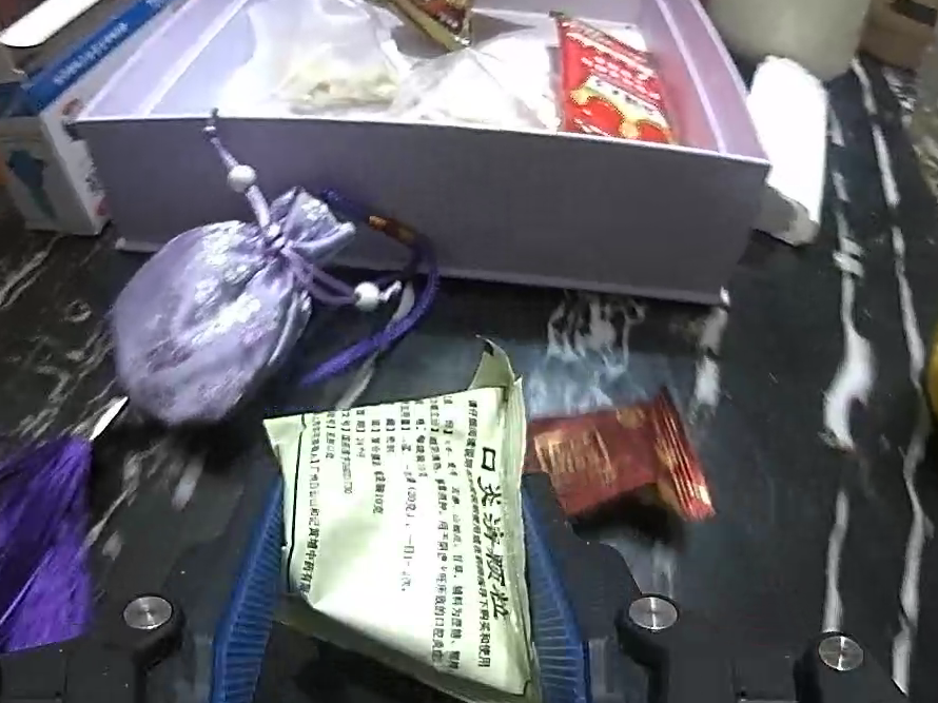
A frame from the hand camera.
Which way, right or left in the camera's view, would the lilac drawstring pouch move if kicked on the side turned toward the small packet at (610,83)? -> left
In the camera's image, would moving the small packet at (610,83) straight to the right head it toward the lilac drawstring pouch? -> no
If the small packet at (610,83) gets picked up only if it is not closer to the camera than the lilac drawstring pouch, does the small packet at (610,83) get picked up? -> yes
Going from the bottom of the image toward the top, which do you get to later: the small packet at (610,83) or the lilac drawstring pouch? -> the small packet
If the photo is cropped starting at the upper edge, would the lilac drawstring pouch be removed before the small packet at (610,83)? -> no
